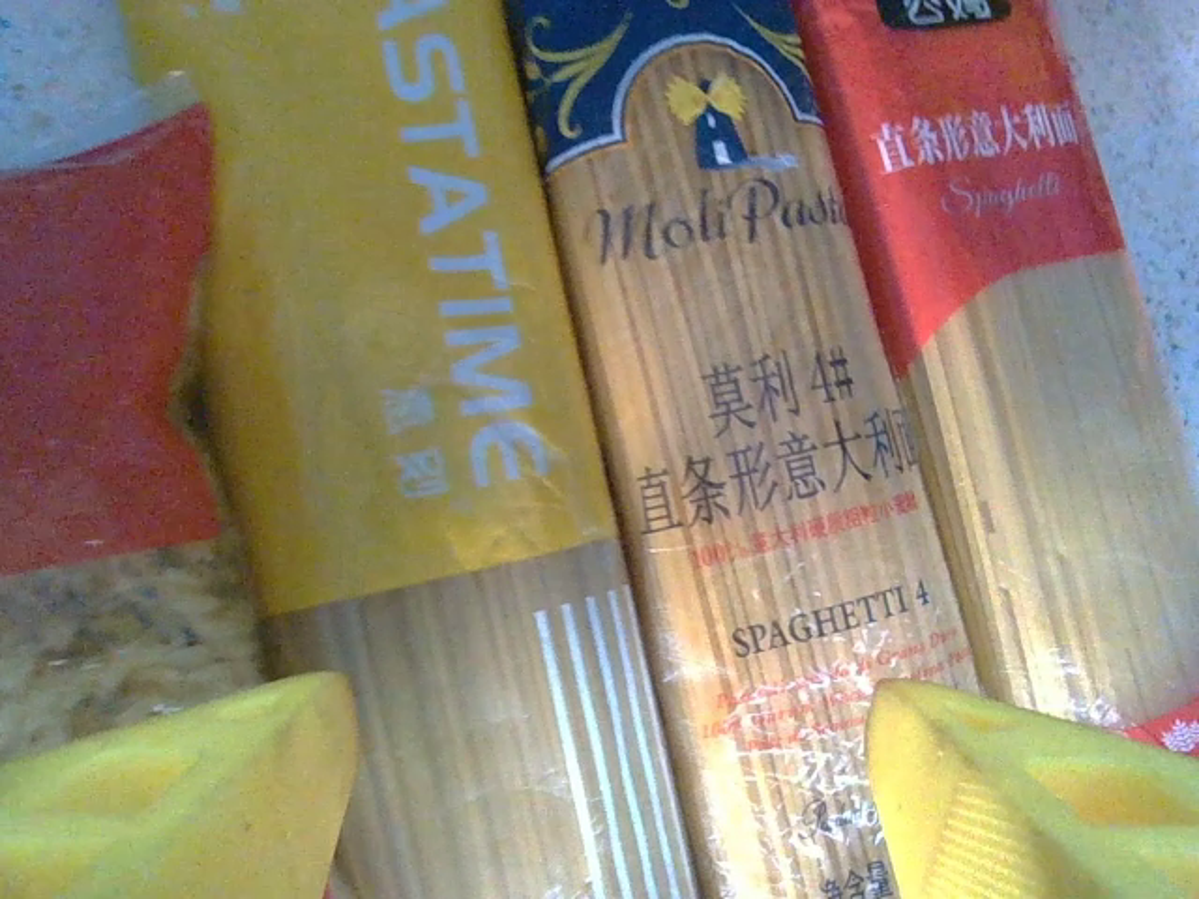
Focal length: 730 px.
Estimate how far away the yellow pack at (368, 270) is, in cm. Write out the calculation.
Real size ≈ 7.1 cm
Edge pixels: (209, 305), (549, 232)
Size in the image = √((549 − 209)² + (305 − 232)²) = 348 px
Depth = focal length × real size ÷ size in the image = 730 × 7.1 ÷ 348 = 14.9 cm
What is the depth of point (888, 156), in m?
0.17
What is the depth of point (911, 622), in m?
0.16
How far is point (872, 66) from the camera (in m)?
0.18
